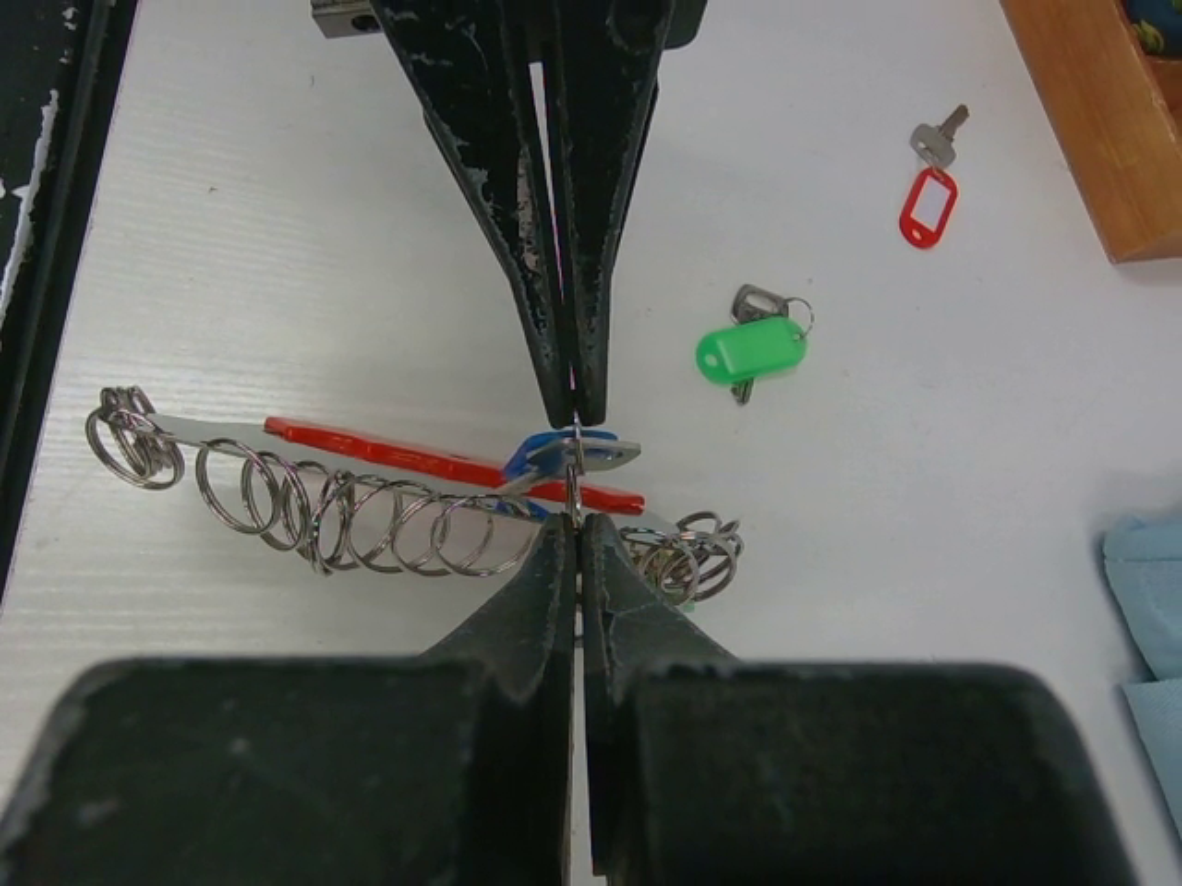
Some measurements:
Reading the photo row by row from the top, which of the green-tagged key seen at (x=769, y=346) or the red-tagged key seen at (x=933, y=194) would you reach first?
the red-tagged key

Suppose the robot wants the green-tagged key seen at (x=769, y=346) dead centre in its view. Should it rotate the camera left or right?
right

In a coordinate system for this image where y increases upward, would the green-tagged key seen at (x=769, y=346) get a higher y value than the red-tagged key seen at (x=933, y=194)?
no

